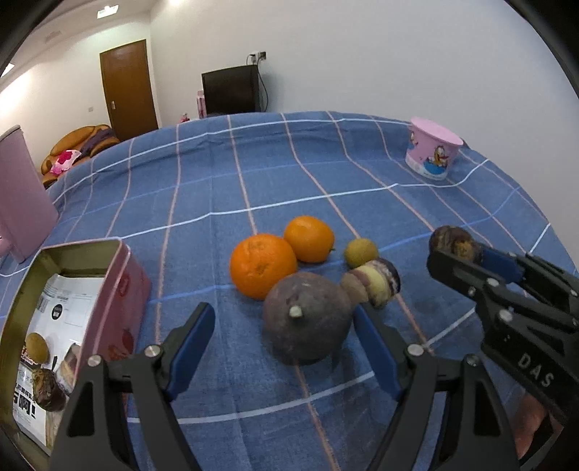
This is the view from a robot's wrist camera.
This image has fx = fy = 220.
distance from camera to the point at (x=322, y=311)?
4.0 inches
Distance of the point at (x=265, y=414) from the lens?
3.8 inches
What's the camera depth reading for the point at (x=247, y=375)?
4.4 inches
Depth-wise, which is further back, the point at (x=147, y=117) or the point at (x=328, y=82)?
the point at (x=147, y=117)
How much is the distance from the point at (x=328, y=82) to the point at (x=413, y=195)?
44.6 inches
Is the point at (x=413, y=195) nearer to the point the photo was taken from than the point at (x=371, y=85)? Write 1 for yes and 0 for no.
1
